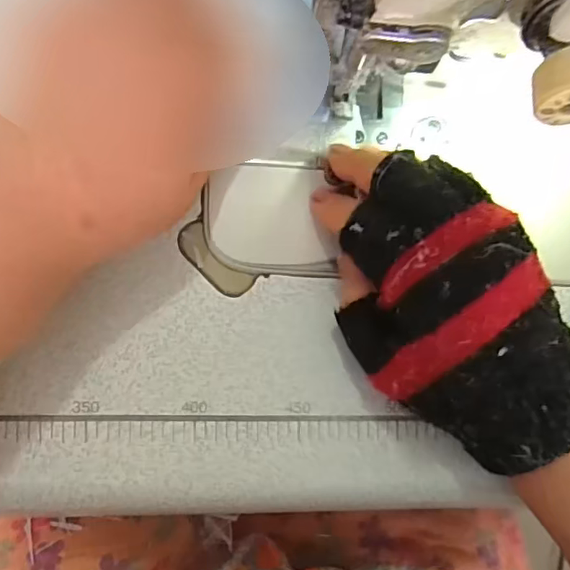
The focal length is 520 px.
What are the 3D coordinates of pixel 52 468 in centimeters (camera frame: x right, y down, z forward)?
(-10.8, 8.5, 22.3)

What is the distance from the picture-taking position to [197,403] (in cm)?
24.0

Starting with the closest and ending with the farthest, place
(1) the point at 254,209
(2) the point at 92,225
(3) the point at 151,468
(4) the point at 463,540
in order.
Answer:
(2) the point at 92,225 < (3) the point at 151,468 < (1) the point at 254,209 < (4) the point at 463,540

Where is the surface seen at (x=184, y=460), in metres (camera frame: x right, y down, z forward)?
(-0.048, 0.084, 0.232)

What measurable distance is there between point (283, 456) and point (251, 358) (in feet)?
0.165

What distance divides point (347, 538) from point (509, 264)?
30.4cm

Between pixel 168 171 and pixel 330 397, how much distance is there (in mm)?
124

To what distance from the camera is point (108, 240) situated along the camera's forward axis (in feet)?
0.665

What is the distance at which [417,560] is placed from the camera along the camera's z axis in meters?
0.389

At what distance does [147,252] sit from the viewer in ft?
0.834

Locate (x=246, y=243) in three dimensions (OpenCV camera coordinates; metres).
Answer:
(-0.019, -0.017, 0.262)

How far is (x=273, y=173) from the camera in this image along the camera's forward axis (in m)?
0.270

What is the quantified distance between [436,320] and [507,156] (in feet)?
0.465

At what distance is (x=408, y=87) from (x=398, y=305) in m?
0.133

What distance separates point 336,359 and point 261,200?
3.37 inches

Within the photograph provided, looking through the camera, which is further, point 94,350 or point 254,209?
point 254,209

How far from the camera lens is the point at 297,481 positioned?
24.0 centimetres

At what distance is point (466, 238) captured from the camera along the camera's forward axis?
20.9 cm

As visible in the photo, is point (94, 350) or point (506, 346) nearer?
point (506, 346)

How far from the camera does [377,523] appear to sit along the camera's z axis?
0.409m

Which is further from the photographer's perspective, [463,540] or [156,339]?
[463,540]

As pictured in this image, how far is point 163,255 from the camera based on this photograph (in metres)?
0.254

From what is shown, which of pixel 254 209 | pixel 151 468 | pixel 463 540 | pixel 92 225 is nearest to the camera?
pixel 92 225
